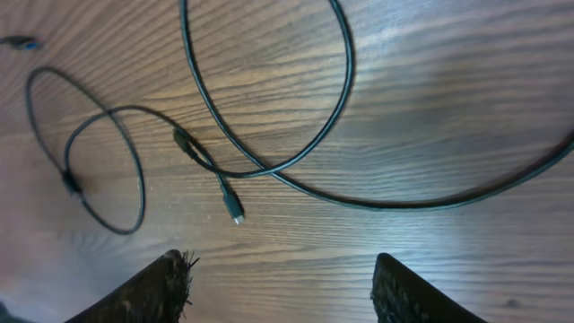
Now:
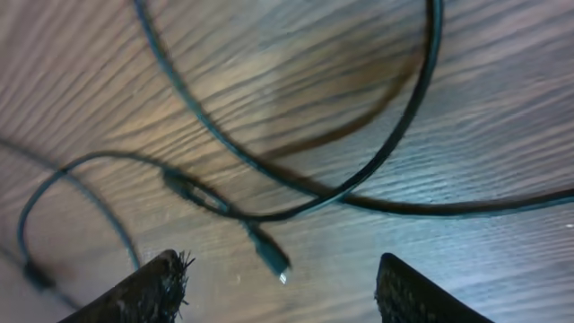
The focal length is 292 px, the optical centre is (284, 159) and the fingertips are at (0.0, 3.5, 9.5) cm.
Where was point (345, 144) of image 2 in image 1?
[292, 141]
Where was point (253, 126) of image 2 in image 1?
[238, 115]
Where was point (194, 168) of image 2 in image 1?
[196, 132]
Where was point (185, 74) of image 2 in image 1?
[202, 71]
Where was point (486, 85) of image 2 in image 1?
[378, 127]
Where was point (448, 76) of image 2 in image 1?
[356, 116]
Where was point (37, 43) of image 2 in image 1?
[115, 25]
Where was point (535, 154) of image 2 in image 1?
[399, 177]
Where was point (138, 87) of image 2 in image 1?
[173, 70]
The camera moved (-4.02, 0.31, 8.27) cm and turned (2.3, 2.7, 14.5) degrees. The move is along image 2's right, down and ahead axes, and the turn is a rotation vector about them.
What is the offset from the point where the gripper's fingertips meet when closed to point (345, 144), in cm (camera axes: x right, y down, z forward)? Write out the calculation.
Match in image 1: (292, 141)
Lens distortion: small
With the camera's turn undone = (292, 141) rotated by (-2.3, -2.7, -14.5) degrees = (275, 153)
Parallax in x = 275 − 345 = -70 px
Pixels from centre = 275 − 284 = -9 px
Depth = (focal length × move right − pixels from centre × move ahead) ÷ parallax = (292 × (-4.02) − (-9) × 8.27) ÷ (-70) = (-1173.84 − (-74.43)) ÷ (-70) = -1099.41 ÷ (-70) = 15.7 cm
Right of the camera = (x − centre x) × depth ÷ focal length = (345 − 284) × 15.7 ÷ 292 = 3.3 cm
Down from the camera = (y − centre y) × depth ÷ focal length = (144 − 159) × 15.7 ÷ 292 = -0.8 cm
Offset = (right, down, depth) − fingertips = (3.3, -0.8, 15.7) − (0.0, 3.5, 9.5) = (3.3, -4.3, 6.2) cm
Between the fingers? no
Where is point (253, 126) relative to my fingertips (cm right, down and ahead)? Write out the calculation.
Match in image 1: (238, 115)
Lens distortion: small
With the camera's turn undone = (238, 115) rotated by (-2.3, -2.7, -14.5) degrees = (216, 141)
Parallax in x = 216 − 253 = -37 px
Pixels from centre = 216 − 284 = -68 px
Depth = (focal length × move right − pixels from centre × move ahead) ÷ parallax = (292 × (-4.02) − (-68) × 8.27) ÷ (-37) = (-1173.84 − (-562.36)) ÷ (-37) = -611.48 ÷ (-37) = 16.5 cm
Right of the camera = (x − centre x) × depth ÷ focal length = (253 − 284) × 16.5 ÷ 292 = -1.8 cm
Down from the camera = (y − centre y) × depth ÷ focal length = (126 − 159) × 16.5 ÷ 292 = -1.9 cm
Offset = (right, down, depth) − fingertips = (-1.8, -1.9, 16.5) − (0.0, 3.5, 9.5) = (-1.8, -5.4, 7.0) cm
Between the fingers? no
